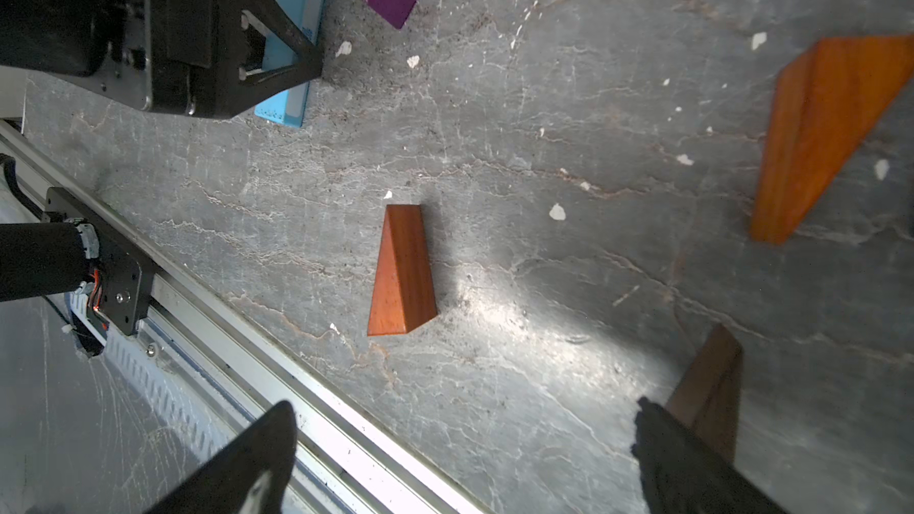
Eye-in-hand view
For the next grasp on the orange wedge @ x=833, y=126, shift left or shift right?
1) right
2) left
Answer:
1
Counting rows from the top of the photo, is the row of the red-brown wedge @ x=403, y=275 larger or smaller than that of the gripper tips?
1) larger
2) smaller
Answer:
2
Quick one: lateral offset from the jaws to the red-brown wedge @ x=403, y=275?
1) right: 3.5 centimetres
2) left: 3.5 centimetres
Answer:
2
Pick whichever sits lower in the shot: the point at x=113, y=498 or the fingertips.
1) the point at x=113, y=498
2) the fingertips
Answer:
1
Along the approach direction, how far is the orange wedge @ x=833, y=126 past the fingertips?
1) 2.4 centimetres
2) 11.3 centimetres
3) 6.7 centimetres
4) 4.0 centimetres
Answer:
4
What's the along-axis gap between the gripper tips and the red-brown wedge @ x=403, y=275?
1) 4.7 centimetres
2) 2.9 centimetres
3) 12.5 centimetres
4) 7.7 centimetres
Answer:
4
